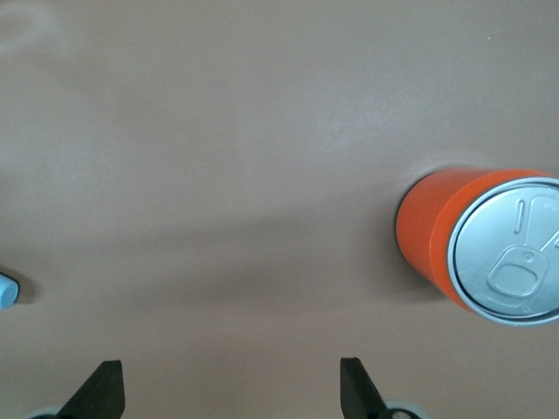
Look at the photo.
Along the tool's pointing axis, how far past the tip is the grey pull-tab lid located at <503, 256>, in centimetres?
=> 23 cm.
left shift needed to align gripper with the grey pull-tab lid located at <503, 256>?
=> Nope.
